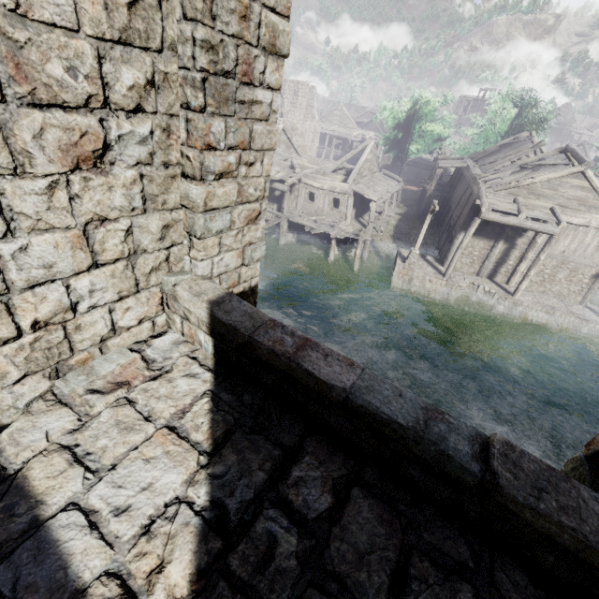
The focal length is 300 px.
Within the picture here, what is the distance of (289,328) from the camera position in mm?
3514

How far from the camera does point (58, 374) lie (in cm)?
325

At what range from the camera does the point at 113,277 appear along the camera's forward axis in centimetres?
329

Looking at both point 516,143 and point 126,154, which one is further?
point 516,143

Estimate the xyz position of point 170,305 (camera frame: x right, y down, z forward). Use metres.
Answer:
(-1.71, 0.08, 3.98)

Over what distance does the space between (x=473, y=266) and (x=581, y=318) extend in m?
7.23

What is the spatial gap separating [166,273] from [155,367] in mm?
1177

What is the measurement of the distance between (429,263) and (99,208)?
24.0 metres

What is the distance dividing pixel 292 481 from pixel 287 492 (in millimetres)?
108

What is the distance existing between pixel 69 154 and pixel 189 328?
2.22 m

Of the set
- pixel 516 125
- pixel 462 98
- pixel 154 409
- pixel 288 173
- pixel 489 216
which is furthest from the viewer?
pixel 462 98

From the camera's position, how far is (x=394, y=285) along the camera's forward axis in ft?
74.0

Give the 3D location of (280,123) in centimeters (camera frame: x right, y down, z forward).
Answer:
(-186, -1712, 2906)

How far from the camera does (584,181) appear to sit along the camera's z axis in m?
18.3

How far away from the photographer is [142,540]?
2.28 metres

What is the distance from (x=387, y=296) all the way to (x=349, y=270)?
13.0 feet

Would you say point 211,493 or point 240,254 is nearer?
point 211,493

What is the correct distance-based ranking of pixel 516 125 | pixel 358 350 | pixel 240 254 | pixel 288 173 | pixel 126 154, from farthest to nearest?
1. pixel 516 125
2. pixel 288 173
3. pixel 358 350
4. pixel 240 254
5. pixel 126 154

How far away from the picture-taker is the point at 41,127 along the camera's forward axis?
2260 mm

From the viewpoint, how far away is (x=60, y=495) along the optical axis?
2.43 m

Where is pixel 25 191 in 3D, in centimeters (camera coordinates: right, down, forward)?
(-215, -85, 235)

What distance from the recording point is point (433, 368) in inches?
607

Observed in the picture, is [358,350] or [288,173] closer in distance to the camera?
[358,350]
